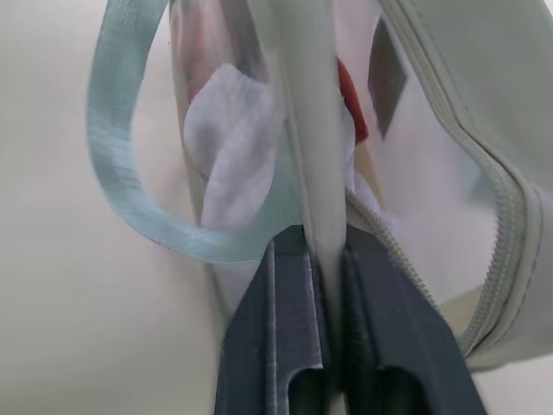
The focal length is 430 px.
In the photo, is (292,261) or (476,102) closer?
(292,261)

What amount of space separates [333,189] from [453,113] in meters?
0.049

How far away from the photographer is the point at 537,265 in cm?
8.6

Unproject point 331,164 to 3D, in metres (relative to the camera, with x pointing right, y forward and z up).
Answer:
(0.010, 0.077, 0.008)

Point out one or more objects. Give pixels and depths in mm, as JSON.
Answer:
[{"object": "pouch", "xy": [446, 121], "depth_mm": 107}]

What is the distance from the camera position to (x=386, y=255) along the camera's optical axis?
72 millimetres

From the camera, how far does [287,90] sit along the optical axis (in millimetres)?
77

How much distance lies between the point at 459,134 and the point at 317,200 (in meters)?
0.049

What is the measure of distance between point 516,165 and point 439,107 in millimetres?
23

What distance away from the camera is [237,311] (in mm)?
65

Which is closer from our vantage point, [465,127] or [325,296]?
[325,296]

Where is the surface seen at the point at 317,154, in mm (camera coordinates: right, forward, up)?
(7, 77, 9)

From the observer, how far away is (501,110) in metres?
0.105

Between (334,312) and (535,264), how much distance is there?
0.044 metres

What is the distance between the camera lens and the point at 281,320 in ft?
0.203

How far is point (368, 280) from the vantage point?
0.219 ft

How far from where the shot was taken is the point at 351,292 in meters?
0.067

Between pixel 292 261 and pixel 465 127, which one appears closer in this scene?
pixel 292 261
